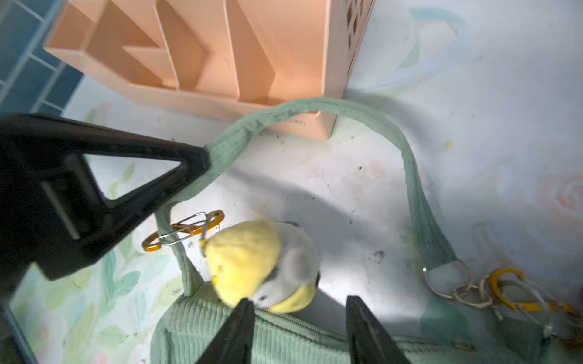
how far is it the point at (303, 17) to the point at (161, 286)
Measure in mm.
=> 280 mm
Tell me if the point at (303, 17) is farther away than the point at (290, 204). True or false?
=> false
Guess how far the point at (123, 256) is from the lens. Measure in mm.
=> 254 mm
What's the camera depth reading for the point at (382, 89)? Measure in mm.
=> 200 mm
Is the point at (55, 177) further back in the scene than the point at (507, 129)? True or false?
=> false
